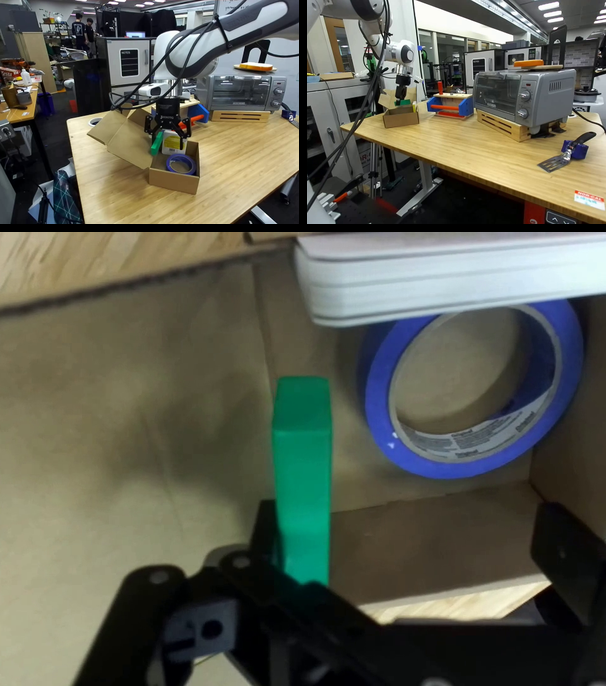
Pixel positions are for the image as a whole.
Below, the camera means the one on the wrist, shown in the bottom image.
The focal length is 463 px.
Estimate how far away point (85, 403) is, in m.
0.127
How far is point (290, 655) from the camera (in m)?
0.097
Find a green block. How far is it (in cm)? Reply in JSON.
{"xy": [303, 485], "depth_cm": 13.4}
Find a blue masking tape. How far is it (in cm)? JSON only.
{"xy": [379, 399], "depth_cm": 21.1}
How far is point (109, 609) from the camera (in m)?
0.097
